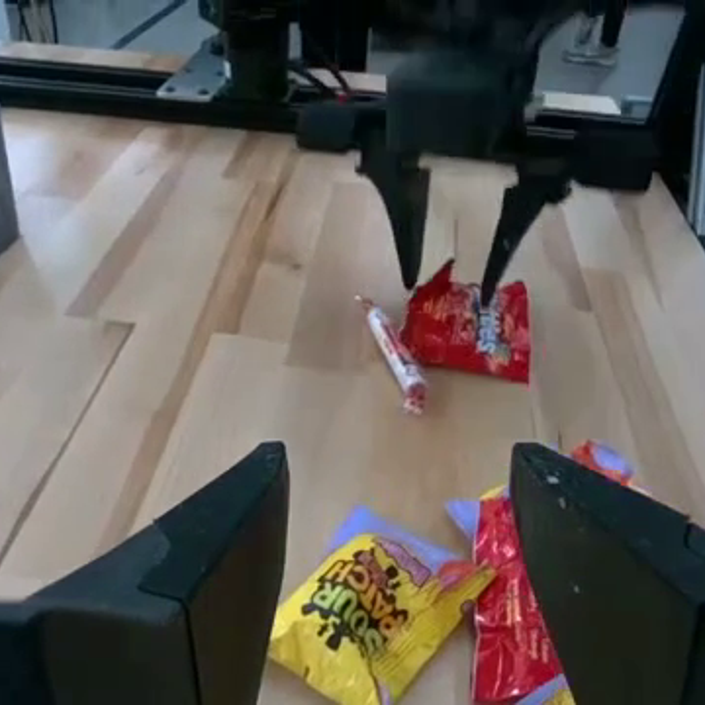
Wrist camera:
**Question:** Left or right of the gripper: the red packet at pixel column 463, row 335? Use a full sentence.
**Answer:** With respect to the fingers, the red packet at pixel column 463, row 335 is located on the right.

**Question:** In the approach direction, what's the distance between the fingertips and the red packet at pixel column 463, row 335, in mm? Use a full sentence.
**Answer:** Measured along the approach axis, the fingertips are short of the red packet at pixel column 463, row 335 by 230 millimeters.

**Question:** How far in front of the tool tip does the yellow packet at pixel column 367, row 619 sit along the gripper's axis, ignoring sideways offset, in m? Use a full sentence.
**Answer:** Along the tool axis, the yellow packet at pixel column 367, row 619 sits beyond the tool tip by 0.075 meters.

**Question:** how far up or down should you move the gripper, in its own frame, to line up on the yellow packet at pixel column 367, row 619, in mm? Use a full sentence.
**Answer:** In gripper coordinates, the vertical correction needed to align with the yellow packet at pixel column 367, row 619 is 101 millimeters down.

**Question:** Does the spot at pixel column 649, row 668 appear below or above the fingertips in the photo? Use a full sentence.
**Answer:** The spot at pixel column 649, row 668 appears below the fingertips in the photo.

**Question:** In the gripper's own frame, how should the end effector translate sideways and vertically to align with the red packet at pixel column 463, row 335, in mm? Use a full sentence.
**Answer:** To line the gripper up with the red packet at pixel column 463, row 335 in its own frame, it should move 53 millimeters right and 50 millimeters down.

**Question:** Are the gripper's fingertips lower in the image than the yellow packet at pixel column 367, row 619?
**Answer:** No.

